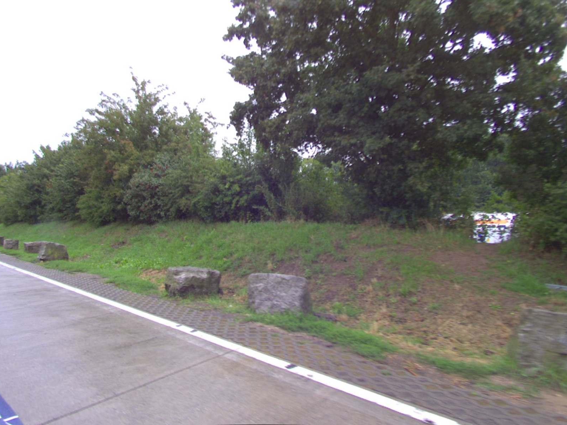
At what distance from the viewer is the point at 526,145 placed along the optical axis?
26.2 ft

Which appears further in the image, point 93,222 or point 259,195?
point 93,222

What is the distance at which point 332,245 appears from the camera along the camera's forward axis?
8.51 metres

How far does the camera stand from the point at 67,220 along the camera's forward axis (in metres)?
20.5

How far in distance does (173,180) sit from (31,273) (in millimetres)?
6121

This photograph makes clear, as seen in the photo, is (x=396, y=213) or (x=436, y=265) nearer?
(x=436, y=265)

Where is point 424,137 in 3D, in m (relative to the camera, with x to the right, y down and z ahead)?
(3.42, -1.77, 8.83)

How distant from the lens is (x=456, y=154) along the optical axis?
30.7 feet

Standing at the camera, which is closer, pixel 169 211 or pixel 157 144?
pixel 169 211

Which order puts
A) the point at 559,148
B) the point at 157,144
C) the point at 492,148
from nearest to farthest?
the point at 559,148 → the point at 492,148 → the point at 157,144

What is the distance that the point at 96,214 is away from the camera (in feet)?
54.6

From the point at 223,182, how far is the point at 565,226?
9647mm

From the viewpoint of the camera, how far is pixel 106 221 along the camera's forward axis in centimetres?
1923

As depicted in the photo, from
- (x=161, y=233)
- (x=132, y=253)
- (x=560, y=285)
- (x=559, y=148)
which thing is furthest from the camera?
(x=161, y=233)

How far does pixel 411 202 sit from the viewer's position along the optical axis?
9240 mm

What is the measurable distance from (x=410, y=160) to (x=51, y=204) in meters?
23.6

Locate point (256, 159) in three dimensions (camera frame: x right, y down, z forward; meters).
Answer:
(-0.98, -1.82, 12.54)

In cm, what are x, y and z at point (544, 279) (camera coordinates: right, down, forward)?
(434, 109, 617)

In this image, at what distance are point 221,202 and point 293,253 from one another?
173 inches

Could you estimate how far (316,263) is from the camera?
805 centimetres

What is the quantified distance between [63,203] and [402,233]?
64.2 ft

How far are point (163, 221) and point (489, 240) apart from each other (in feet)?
38.7

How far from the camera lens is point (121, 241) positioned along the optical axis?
1473 centimetres
